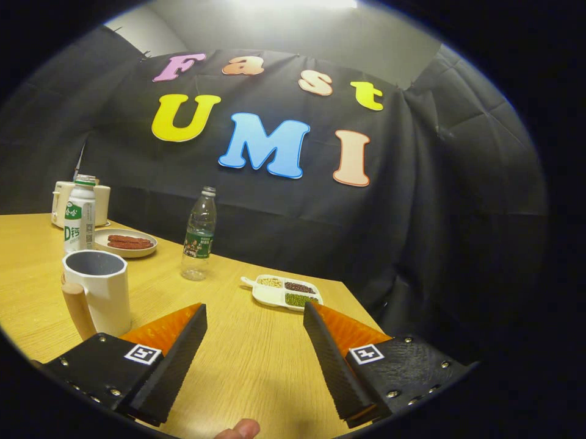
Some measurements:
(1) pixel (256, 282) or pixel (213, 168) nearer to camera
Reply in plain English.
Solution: The closer one is pixel (256, 282).
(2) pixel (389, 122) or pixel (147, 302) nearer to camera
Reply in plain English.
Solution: The closer one is pixel (147, 302).
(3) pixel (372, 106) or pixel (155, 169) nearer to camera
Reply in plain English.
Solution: The closer one is pixel (155, 169).
